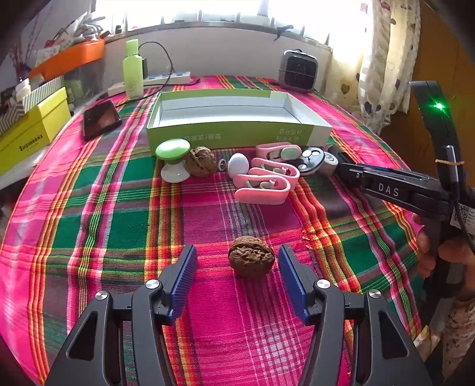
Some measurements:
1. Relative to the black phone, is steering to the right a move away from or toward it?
Away from
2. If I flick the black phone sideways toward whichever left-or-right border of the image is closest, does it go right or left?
Left
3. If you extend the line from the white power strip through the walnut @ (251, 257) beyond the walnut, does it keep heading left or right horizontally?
Right
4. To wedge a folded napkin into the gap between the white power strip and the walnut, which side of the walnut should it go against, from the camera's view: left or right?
Left
